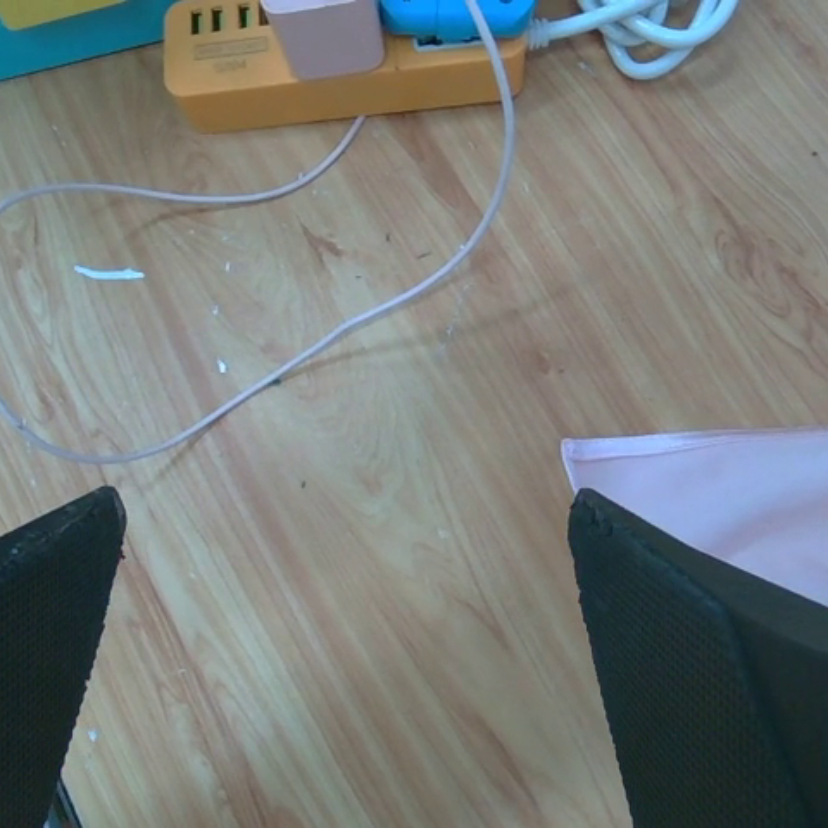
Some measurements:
Which side edge of the image is the orange power strip at (x=235, y=87) not close to, right or left?
right

After mirroring the image top-to-bottom, is the orange power strip at (x=235, y=87) on the left or right side?
left

